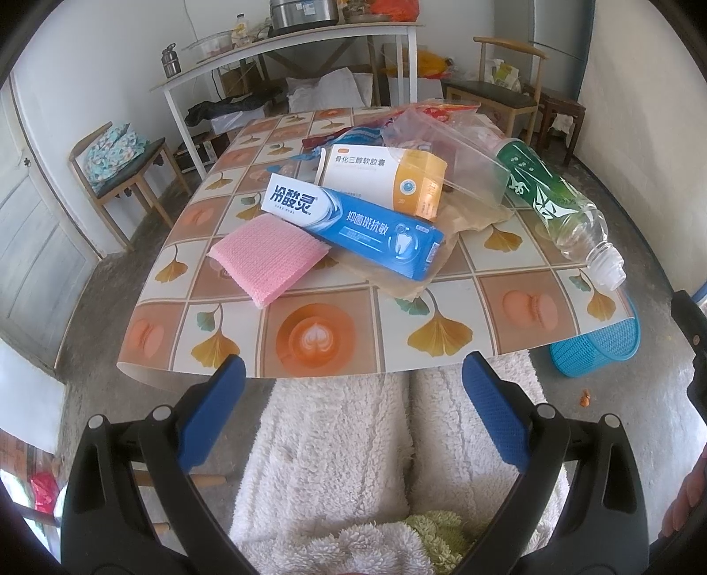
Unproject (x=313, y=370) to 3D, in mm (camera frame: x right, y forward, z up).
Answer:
(-32, 201, -69)

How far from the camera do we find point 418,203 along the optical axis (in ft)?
0.834

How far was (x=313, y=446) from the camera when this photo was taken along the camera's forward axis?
0.173 meters

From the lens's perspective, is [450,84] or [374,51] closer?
[450,84]

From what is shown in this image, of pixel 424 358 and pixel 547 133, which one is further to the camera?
pixel 547 133

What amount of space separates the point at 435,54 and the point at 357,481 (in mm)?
2430

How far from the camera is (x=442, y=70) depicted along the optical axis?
146.2cm

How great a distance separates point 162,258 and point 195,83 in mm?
2046

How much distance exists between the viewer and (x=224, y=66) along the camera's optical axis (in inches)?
50.52

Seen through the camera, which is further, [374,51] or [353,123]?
[374,51]

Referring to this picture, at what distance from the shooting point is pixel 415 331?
8.31 inches

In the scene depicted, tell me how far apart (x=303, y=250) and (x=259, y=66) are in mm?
2232

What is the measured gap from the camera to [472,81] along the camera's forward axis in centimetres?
105.9

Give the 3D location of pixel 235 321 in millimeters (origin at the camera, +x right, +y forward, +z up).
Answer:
(-110, 234, -36)

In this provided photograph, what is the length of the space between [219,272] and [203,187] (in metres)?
0.238

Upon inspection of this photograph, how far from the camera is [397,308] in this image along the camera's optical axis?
0.225 meters

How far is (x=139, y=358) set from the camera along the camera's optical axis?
8.30 inches

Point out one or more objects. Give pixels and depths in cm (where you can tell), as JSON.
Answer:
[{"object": "white-and-orange medicine box", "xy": [385, 175], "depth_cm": 26.5}, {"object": "empty green-labelled bottle", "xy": [553, 199], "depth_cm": 22.5}, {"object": "clear plastic bag", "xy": [446, 146]}, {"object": "small table", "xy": [309, 341], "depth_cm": 21.6}, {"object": "blue mesh bin", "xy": [597, 345]}, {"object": "pink sponge", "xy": [267, 259], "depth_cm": 24.3}]
